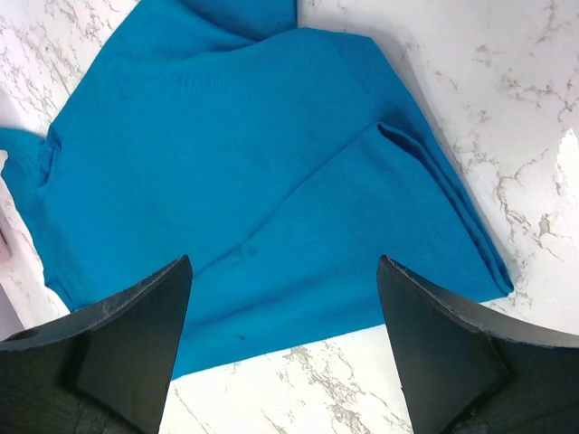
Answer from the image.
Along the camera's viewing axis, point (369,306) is 0.271 metres out.
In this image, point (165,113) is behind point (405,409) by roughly 0.044 metres.
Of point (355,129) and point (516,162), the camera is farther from point (355,129).
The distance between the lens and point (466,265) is 0.213 metres.
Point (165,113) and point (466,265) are 0.280 metres apart.
